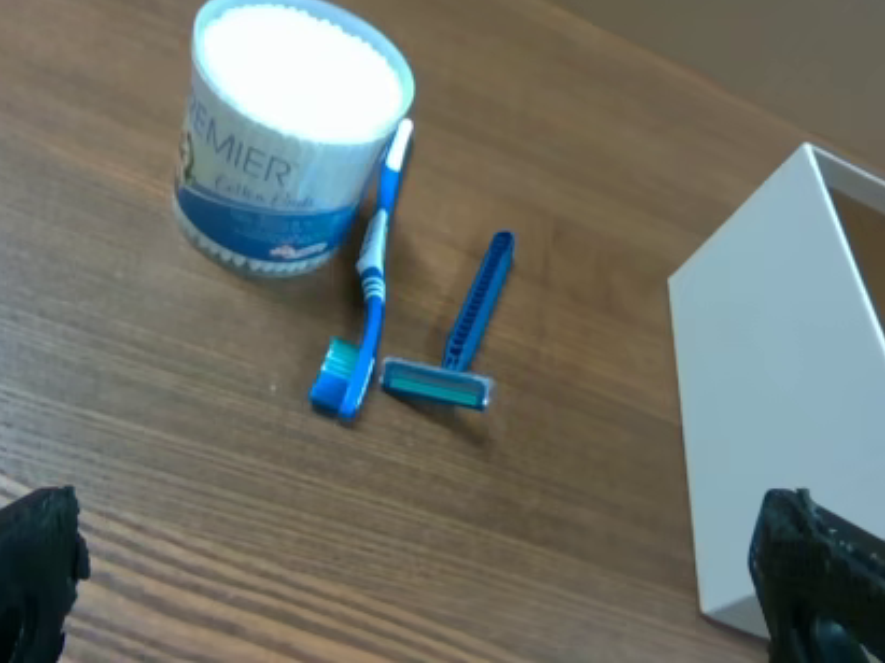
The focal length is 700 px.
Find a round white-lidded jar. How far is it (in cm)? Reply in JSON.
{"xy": [302, 82], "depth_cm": 24.7}
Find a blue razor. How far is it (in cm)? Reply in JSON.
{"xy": [446, 384], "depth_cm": 26.8}
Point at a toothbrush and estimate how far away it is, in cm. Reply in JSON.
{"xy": [345, 371], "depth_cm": 25.9}
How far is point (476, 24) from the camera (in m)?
0.49
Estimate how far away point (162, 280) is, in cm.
26.3
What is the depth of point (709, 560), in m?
0.27
